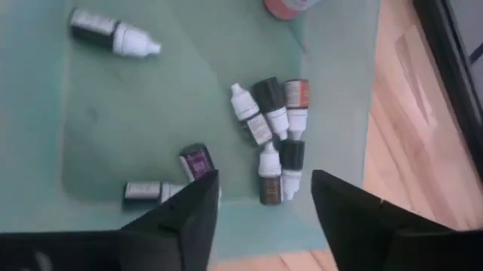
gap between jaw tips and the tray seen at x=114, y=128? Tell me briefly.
Estimated at 11.1 centimetres.
